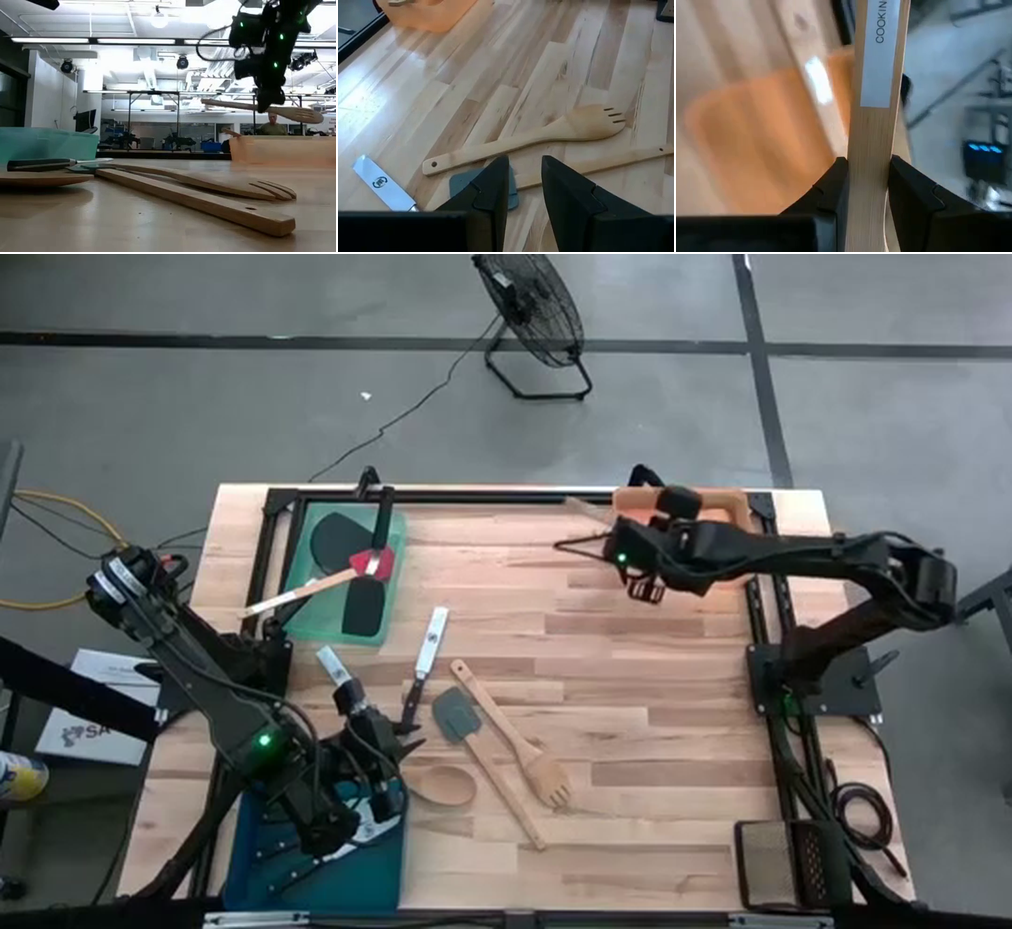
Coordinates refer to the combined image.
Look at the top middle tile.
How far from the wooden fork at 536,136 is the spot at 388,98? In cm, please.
My estimate is 27.9 centimeters.
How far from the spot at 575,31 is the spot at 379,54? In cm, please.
My estimate is 42.6 centimeters.
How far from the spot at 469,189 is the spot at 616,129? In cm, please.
My estimate is 30.6 centimeters.
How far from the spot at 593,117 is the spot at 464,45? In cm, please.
My estimate is 30.8 centimeters.
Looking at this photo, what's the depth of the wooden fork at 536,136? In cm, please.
32.7 centimeters, roughly.
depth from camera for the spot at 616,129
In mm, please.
I'd estimate 325 millimeters.
